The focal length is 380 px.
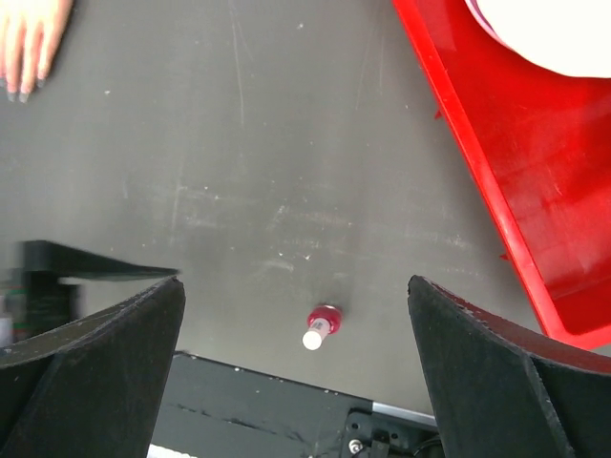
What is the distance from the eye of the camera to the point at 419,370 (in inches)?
14.86

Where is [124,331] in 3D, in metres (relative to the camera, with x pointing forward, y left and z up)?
(0.101, 0.049, -0.027)

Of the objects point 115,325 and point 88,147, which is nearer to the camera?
point 115,325

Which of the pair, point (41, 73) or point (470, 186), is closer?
point (470, 186)

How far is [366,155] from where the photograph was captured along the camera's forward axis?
37.9cm

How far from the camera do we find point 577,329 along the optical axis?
284mm

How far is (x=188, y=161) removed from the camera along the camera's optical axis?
1.377 ft

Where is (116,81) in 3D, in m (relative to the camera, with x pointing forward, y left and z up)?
(0.433, 0.220, 0.176)

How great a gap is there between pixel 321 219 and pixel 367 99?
13.0 cm

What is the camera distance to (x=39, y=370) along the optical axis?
0.233 feet

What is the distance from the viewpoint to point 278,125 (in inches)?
15.62

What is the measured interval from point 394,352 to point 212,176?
0.27 meters

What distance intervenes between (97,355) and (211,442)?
39.8 centimetres

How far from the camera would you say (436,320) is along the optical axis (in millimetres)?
119

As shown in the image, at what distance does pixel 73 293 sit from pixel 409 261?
0.30 meters

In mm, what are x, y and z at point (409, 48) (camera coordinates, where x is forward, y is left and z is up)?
(366, -102, 181)

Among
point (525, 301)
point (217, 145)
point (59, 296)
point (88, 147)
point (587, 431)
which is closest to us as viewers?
point (587, 431)

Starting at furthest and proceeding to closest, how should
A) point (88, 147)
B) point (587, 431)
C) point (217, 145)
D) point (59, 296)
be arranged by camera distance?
1. point (88, 147)
2. point (217, 145)
3. point (59, 296)
4. point (587, 431)

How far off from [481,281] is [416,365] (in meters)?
0.11

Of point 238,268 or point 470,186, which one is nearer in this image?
point 470,186

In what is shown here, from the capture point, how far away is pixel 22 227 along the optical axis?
1.539 feet

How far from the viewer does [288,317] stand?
0.40 m

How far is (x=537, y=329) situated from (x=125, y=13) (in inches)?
21.90
